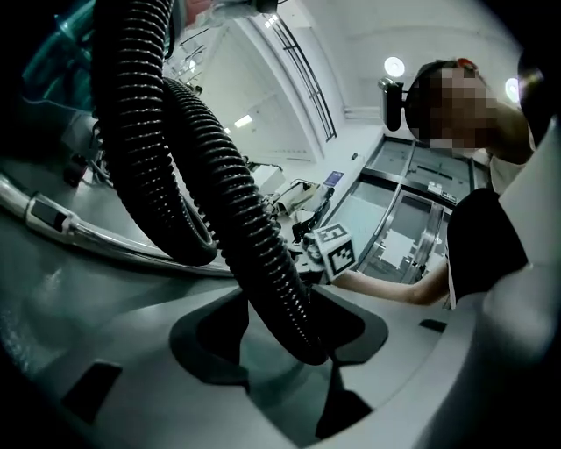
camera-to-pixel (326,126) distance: 3.14 m
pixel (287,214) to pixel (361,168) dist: 2.13 m
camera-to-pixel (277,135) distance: 3.59 m
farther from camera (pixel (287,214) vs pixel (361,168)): Pixel (361,168)
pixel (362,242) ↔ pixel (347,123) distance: 3.98 m
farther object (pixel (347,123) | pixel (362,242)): Pixel (347,123)
